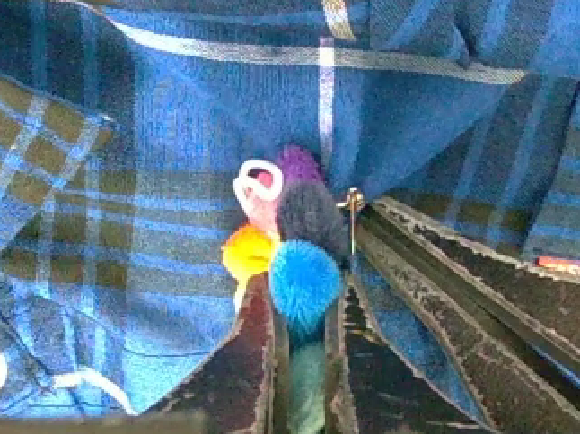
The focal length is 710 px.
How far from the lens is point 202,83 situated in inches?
5.45

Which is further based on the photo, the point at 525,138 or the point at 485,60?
the point at 525,138

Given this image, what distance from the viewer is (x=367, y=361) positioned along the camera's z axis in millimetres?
99

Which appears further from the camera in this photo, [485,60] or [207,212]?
[207,212]

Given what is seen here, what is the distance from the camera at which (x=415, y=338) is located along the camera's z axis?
144mm

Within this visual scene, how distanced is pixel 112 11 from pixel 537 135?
0.092 meters

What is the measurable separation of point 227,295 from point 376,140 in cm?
5.5

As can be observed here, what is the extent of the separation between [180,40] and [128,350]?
80mm

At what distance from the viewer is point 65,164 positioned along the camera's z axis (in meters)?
0.134

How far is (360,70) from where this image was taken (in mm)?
131

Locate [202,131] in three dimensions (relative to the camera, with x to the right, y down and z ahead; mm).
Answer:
(-18, -18, 151)

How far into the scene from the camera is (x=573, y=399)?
0.363 feet

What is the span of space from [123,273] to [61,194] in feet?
0.075

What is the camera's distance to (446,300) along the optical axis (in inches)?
5.02

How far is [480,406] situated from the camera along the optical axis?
0.374 ft

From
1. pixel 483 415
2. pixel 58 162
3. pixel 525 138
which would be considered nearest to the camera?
pixel 483 415

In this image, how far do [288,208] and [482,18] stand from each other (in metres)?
0.048

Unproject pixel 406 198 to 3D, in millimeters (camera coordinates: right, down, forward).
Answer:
(27, -4, 162)

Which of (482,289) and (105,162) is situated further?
(105,162)

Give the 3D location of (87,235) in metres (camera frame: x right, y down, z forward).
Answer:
(-0.045, 0.004, 0.162)

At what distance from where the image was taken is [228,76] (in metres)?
0.135

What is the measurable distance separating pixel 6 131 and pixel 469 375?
92 millimetres

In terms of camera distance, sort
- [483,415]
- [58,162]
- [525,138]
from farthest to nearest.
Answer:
[525,138], [58,162], [483,415]
